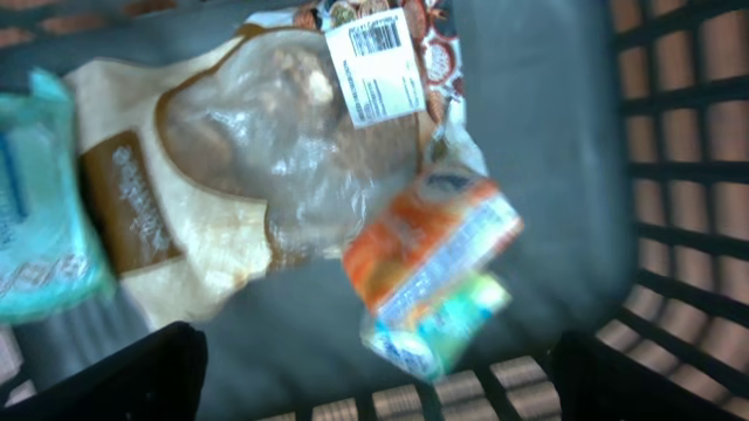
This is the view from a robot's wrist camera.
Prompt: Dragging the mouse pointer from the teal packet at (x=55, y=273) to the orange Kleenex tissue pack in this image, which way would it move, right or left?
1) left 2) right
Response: 2) right

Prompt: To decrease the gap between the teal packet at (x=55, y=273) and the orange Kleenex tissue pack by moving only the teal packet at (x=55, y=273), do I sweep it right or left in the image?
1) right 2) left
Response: 1) right

